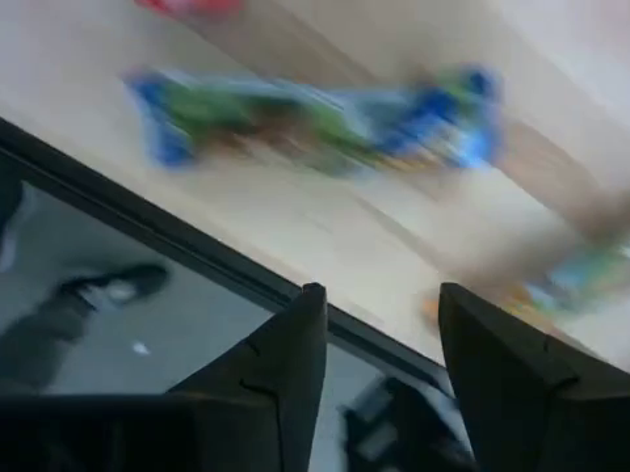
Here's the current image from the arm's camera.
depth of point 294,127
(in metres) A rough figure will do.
0.15 m
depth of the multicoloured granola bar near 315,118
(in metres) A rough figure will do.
0.15 m
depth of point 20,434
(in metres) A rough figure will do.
0.04 m
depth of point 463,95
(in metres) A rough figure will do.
0.14 m
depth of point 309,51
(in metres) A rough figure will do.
0.16 m
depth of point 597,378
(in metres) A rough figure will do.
0.06 m
